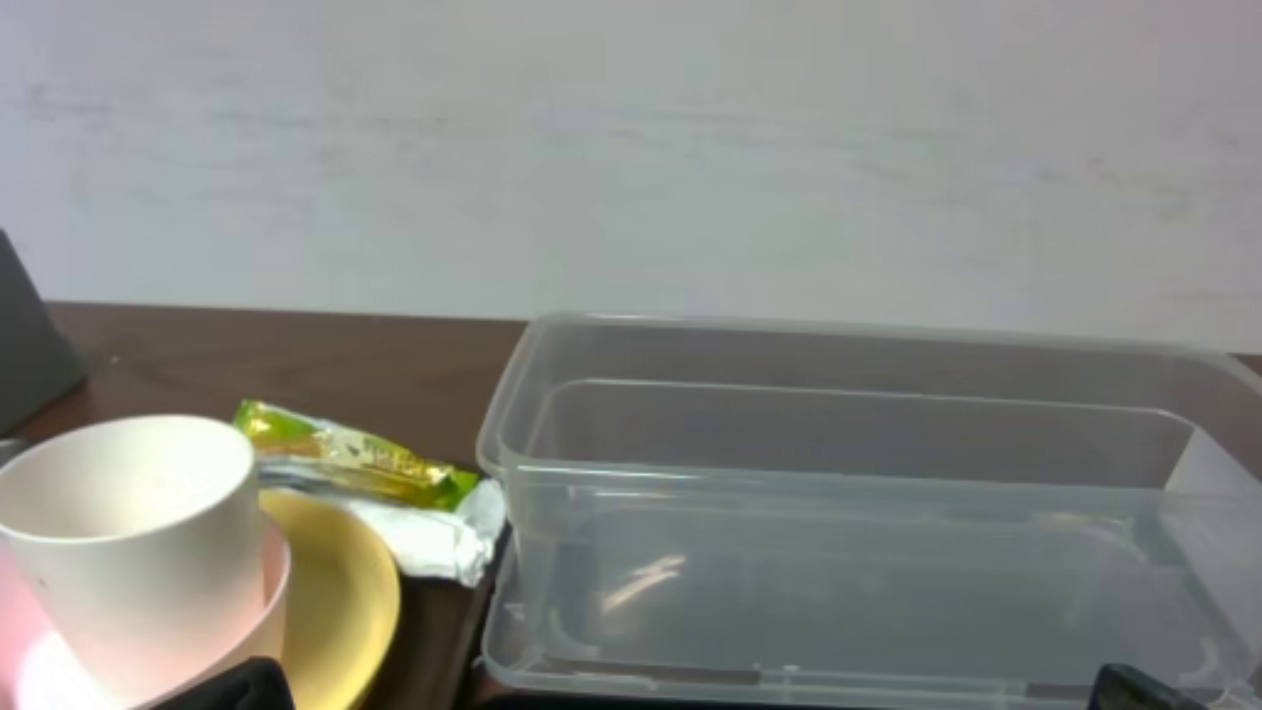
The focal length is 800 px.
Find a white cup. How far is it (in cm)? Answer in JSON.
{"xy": [151, 553], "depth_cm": 23.7}
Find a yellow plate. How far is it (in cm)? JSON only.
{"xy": [343, 617], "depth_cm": 31.2}
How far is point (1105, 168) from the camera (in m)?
0.55
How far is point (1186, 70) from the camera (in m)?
0.52
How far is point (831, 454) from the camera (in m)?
0.39
